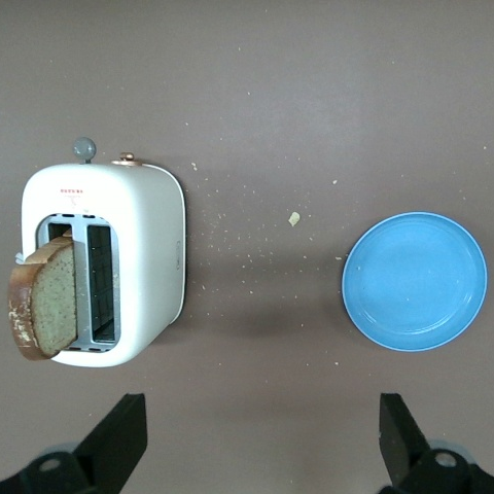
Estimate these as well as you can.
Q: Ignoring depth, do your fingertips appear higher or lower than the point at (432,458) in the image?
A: In the image, the fingertips appear higher than the point at (432,458).
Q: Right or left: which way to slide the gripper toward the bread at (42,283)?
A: From the hand's current position, the bread at (42,283) is to the left.
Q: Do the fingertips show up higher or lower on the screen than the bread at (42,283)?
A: The fingertips are lower in the shot.
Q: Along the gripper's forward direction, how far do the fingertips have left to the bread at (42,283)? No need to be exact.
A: In the gripper's forward direction, the gap from the tips to the bread at (42,283) measures 203 millimeters.
